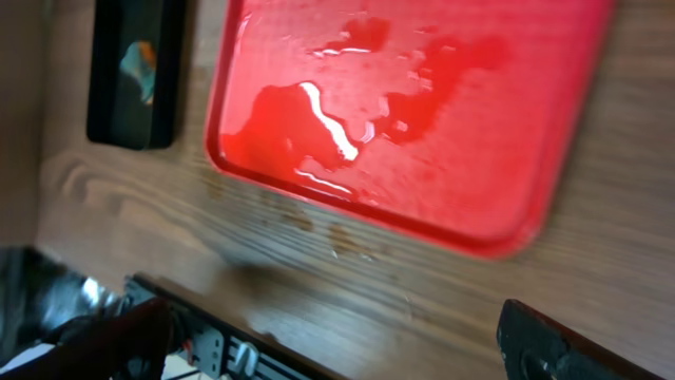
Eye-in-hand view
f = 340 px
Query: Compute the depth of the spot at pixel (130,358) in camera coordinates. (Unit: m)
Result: 0.078 m
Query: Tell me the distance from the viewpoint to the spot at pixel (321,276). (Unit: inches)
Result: 15.6 in
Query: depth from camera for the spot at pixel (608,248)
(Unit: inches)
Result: 10.5 in
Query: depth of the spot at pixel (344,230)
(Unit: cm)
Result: 38.1 cm
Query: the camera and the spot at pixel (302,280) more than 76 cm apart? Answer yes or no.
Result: no
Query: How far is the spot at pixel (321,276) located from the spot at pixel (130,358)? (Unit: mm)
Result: 326 mm
